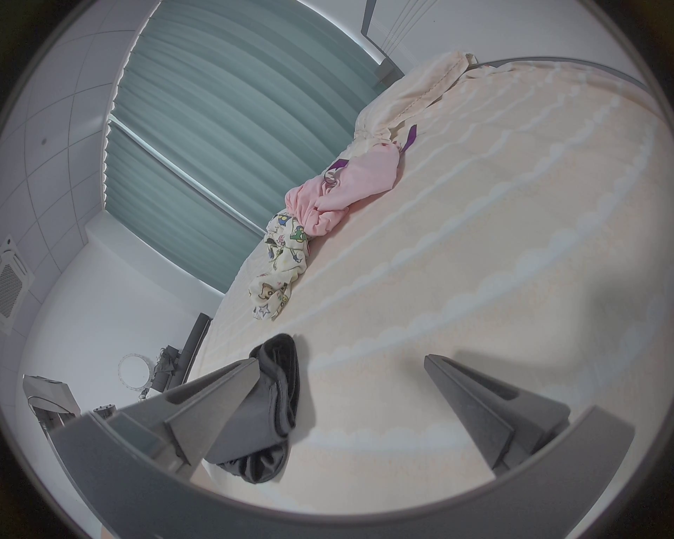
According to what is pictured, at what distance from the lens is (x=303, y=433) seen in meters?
0.141

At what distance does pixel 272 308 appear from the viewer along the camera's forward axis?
0.325 metres

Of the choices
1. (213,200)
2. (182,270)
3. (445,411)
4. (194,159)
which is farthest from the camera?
(182,270)

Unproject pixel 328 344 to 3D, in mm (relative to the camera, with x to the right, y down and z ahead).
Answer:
(-8, 82, 191)

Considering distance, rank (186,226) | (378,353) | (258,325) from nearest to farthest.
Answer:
(378,353), (258,325), (186,226)

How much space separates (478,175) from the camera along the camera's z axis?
0.495 ft

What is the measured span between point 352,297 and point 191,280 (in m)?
3.116

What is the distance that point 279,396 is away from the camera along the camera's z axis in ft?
0.539

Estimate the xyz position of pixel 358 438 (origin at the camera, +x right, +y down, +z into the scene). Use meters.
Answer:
(0.017, 0.126, 0.106)

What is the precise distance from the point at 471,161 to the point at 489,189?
64mm

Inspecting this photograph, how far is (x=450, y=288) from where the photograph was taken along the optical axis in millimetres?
124

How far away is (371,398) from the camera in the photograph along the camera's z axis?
0.121m

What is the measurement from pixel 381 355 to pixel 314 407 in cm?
9.0

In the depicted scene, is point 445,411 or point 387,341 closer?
point 445,411

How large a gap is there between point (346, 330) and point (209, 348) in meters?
0.967

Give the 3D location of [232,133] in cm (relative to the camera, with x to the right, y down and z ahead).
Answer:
(-85.5, -113.0, 115.3)

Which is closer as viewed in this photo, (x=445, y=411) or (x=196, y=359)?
(x=445, y=411)

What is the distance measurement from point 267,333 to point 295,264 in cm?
14.5

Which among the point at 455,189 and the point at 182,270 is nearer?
the point at 455,189

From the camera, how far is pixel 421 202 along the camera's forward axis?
0.663ft

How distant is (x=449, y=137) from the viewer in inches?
8.90

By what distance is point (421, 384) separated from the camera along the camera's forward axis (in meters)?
0.102

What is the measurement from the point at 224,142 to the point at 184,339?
249.8 centimetres
